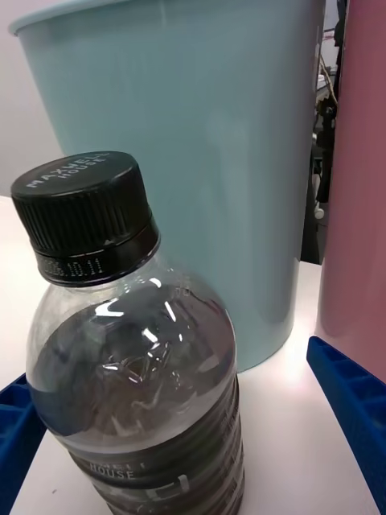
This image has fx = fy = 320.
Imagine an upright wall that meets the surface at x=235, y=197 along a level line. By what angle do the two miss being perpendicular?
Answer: 87°
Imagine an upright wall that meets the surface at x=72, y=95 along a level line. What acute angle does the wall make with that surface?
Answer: 4°
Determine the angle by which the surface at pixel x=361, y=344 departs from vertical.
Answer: 3°
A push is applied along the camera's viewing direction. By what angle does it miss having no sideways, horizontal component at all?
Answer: 56°
